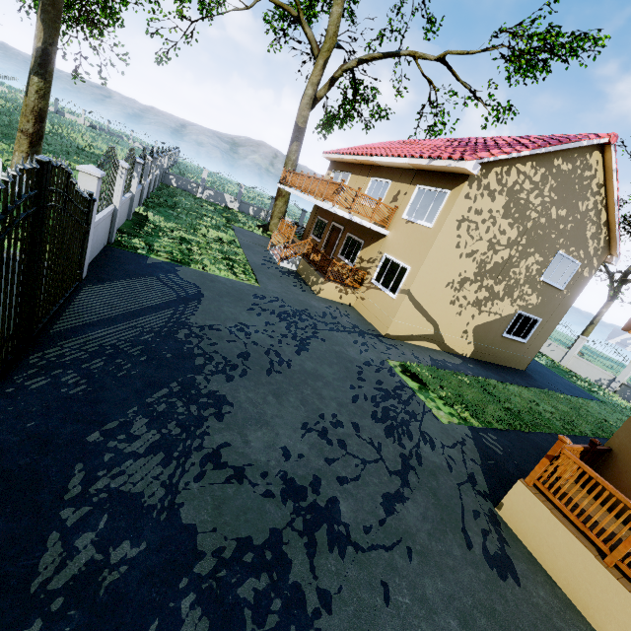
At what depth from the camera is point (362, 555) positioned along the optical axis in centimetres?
408

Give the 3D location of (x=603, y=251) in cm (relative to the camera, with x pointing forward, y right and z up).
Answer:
(1491, 1363, 301)

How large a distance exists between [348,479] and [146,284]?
717cm

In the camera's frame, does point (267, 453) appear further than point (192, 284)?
No

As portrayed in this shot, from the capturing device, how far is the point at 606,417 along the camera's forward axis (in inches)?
598

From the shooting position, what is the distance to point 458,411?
9156mm

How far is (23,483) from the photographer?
131 inches

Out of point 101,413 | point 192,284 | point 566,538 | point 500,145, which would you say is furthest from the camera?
point 500,145

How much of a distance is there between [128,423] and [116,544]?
166 cm

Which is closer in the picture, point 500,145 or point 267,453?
point 267,453

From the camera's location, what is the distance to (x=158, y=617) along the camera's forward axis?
111 inches

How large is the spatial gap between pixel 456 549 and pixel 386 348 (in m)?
7.30

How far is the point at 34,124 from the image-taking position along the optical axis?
10984 mm

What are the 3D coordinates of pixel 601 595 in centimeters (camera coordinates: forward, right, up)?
(446, 405, -396)

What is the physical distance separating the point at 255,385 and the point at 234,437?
5.09 ft

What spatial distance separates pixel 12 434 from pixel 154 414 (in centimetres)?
156

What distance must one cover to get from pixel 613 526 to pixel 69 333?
9219mm

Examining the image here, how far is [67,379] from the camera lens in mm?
4758

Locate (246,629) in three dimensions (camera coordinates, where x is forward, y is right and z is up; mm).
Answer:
(2975, -646, -2961)

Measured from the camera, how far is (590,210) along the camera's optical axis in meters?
13.4

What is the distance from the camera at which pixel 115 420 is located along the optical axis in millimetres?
4441

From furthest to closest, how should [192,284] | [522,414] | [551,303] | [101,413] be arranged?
1. [551,303]
2. [522,414]
3. [192,284]
4. [101,413]

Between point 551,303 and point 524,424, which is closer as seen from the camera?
point 524,424
